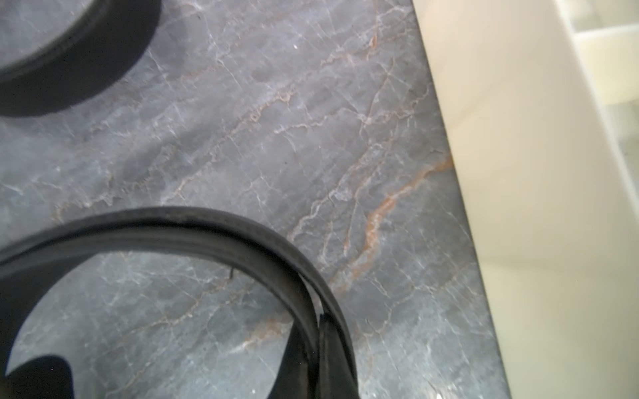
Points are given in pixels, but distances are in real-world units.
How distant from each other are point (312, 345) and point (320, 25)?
13.9cm

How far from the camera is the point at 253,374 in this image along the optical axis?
0.124m

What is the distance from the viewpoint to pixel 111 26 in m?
0.117

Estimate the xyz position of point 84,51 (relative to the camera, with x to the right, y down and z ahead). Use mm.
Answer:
(-119, -70, 114)

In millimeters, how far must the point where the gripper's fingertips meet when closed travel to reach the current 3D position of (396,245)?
52

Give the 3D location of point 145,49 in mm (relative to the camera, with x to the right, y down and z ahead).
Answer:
(-107, -88, 141)

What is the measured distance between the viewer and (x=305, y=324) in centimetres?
7.3

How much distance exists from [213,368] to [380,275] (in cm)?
10.4

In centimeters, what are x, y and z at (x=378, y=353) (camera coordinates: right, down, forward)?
(3.4, 7.9, 12.1)

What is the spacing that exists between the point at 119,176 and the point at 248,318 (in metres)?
0.112

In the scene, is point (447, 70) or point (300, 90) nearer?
point (447, 70)

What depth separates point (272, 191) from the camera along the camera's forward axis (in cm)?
13.5

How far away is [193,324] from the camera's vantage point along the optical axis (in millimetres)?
127

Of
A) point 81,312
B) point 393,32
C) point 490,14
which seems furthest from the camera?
point 81,312

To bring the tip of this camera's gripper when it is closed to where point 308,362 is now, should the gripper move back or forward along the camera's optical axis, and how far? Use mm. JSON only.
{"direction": "back", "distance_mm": 25}

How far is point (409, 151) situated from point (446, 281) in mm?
60

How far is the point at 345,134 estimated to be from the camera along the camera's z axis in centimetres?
11.9

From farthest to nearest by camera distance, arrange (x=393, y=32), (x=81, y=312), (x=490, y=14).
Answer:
1. (x=81, y=312)
2. (x=393, y=32)
3. (x=490, y=14)

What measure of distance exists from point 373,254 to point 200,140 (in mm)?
122

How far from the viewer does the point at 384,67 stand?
11.0 cm

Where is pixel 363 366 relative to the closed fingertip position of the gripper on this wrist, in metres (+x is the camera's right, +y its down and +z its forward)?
(0.027, 0.037, 0.030)

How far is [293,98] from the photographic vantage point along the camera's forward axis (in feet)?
0.419

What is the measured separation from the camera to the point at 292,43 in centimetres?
12.6

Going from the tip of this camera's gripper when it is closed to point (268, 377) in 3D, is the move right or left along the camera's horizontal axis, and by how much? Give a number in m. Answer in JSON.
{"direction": "left", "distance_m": 0.027}

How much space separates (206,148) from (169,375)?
4.82 inches

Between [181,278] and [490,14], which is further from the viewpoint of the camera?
[181,278]
